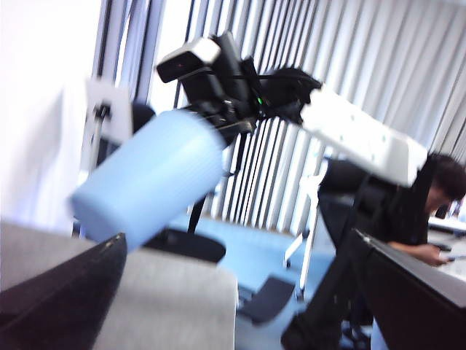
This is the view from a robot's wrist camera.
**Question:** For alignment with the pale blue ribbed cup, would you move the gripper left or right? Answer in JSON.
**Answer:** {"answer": "left"}

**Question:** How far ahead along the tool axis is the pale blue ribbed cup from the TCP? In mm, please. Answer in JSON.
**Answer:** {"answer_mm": 159}

